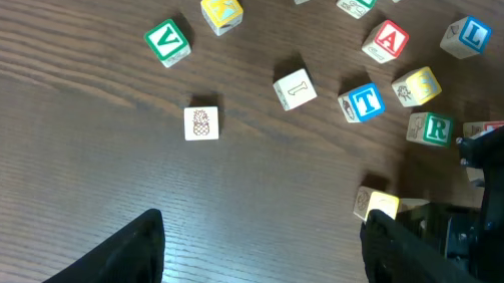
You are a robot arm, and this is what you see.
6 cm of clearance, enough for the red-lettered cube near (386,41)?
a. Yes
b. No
a
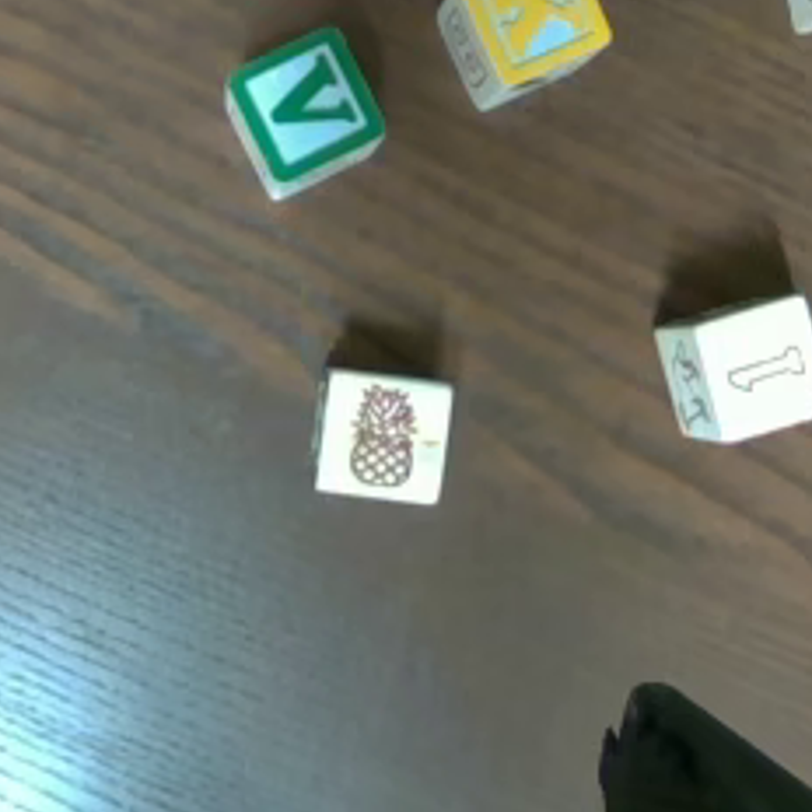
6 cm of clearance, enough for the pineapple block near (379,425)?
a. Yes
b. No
a
